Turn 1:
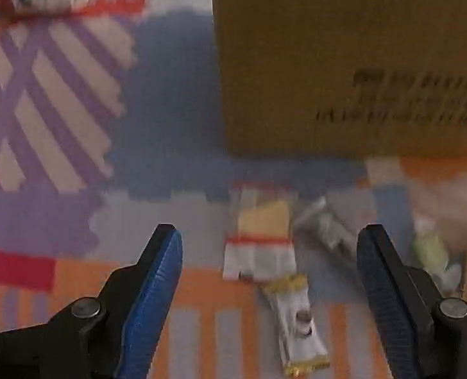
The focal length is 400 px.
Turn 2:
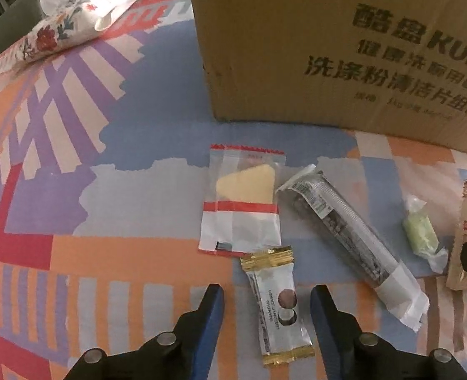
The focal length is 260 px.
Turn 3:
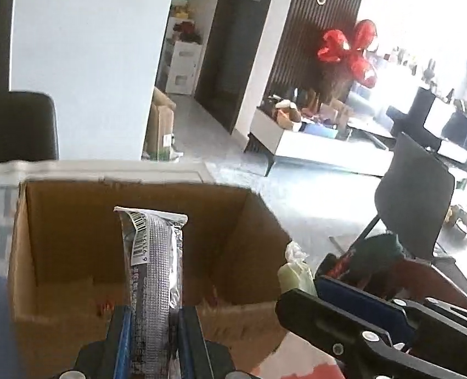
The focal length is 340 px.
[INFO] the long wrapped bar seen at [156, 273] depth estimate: 11.8 centimetres
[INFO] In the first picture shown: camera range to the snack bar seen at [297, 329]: 20.4 centimetres
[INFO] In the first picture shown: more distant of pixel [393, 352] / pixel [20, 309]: Pixel [20, 309]
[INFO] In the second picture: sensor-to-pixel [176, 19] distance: 24.4 centimetres
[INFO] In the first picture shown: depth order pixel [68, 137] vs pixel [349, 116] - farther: Pixel [68, 137]
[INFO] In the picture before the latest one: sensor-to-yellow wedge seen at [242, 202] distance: 13.2 centimetres
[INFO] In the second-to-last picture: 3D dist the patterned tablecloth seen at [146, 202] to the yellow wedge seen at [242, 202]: 5.9 centimetres
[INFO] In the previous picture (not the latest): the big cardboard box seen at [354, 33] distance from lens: 8.8 centimetres
